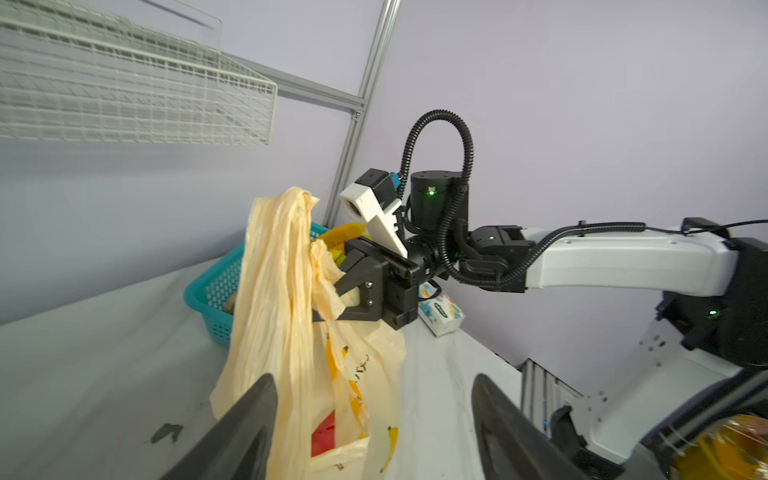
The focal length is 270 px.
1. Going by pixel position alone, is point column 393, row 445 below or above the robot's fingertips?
below
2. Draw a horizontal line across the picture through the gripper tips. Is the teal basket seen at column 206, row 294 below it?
no
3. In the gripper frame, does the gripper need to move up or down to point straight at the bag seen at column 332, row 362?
down
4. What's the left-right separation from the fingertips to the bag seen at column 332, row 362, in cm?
left: 4 cm
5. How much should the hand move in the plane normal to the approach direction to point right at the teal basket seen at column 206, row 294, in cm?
left: 27 cm / down: 19 cm
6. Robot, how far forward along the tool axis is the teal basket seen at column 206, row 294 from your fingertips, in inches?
12 in
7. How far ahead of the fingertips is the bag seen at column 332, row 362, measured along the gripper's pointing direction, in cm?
12 cm
